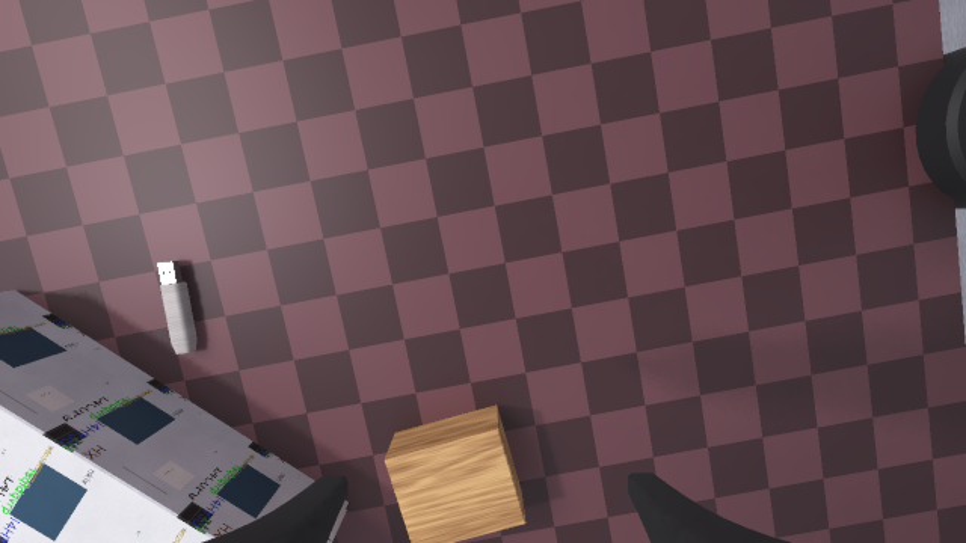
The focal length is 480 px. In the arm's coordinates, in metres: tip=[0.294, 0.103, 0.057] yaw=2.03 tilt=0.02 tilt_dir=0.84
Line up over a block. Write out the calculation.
Block: pixel (456, 478)
Spot straight below the gripper: (484, 341)
Offset right in the picture ≈ -0.014 m
Offset up in the picture ≈ -0.063 m
Picture right, in the arm's axes = (cos(yaw), sin(yaw)) = (cos(2.03), sin(2.03)) = (-0.443, 0.896)
Picture up, in the arm's axes = (-sin(yaw), cos(yaw)) = (-0.896, -0.443)
Move = offset right × picture right + offset up × picture up = -0.014 × (-0.443, 0.896) + (-0.063) × (-0.896, -0.443) = (0.063, 0.015) m
Target = tip + move = (0.294, 0.103) + (0.063, 0.015) = (0.357, 0.118) m
Length of the move = √(0.063² + 0.015²) = 0.065 m
Lined up before the move (within 0.02 m)? 0.065 ≥ 0.02, so no
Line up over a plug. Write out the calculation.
Plug: pixel (177, 308)
Spot straight below the gripper: (484, 341)
Offset right in the picture ≈ -0.165 m
Offset up in the picture ≈ 0.023 m
Picture right, in the arm's axes = (cos(yaw), sin(yaw)) = (cos(2.03), sin(2.03)) = (-0.443, 0.896)
Picture up, in the arm's axes = (-sin(yaw), cos(yaw)) = (-0.896, -0.443)
Move = offset right × picture right + offset up × picture up = -0.165 × (-0.443, 0.896) + 0.023 × (-0.896, -0.443) = (0.052, -0.158) m
Target = tip + move = (0.294, 0.103) + (0.052, -0.158) = (0.346, -0.055) m
Length of the move = √(0.052² + (-0.158)²) = 0.166 m
Lined up before the move (within 0.02 m)? 0.166 ≥ 0.02, so no
